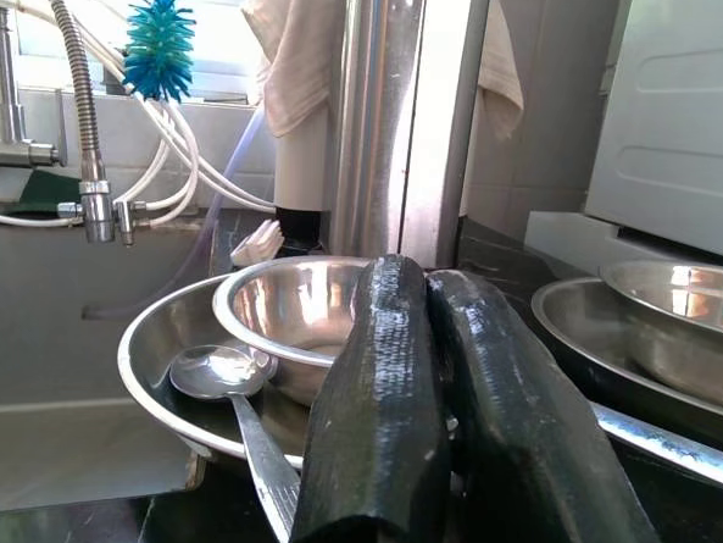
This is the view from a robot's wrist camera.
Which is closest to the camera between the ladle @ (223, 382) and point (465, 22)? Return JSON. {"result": "ladle @ (223, 382)"}
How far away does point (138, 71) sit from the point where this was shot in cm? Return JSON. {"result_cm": 40.1}
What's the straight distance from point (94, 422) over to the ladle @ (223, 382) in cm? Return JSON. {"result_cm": 44.3}
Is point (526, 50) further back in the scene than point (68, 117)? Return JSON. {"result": true}
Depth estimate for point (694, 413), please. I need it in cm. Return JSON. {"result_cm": 20.9}
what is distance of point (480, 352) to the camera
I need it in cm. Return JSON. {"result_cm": 6.7}
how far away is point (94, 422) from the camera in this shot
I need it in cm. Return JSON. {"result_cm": 54.7}
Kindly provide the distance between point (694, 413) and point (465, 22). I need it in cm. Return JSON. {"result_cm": 29.5}
